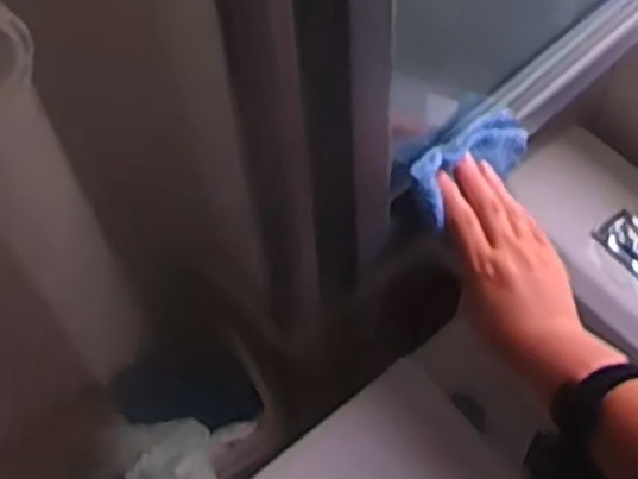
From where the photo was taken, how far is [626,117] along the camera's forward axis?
1.011 metres

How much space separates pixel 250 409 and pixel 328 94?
3.160 ft

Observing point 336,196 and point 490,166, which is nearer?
point 336,196

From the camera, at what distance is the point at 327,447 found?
45.71 inches

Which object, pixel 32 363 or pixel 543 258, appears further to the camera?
pixel 32 363

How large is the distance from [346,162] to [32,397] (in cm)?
125.1

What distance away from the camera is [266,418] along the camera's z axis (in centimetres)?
137.0

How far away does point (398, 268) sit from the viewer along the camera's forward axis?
1.320 m

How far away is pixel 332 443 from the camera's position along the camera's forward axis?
1163 mm

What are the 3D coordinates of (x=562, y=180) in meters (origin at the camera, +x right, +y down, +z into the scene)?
(0.262, -0.064, 0.982)

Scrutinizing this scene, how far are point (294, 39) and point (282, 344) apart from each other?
929 millimetres

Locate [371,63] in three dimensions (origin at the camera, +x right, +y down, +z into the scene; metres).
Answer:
(0.027, -0.091, 0.478)

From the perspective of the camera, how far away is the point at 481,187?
0.662 metres

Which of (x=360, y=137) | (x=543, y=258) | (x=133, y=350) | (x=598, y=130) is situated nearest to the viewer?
(x=360, y=137)

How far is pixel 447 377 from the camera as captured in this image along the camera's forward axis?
1299 mm

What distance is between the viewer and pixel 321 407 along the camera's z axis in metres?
1.350

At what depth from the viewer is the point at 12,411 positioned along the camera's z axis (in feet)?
5.316

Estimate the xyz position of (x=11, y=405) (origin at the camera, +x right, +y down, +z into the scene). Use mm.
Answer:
(-533, 288, 1618)

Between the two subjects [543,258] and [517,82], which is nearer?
[543,258]

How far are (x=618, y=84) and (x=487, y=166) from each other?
40.3 centimetres

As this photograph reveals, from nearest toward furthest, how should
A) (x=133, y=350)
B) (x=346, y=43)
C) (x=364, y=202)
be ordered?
(x=346, y=43), (x=364, y=202), (x=133, y=350)

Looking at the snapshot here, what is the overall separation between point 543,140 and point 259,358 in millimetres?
571

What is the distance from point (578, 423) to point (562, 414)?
1.2 cm
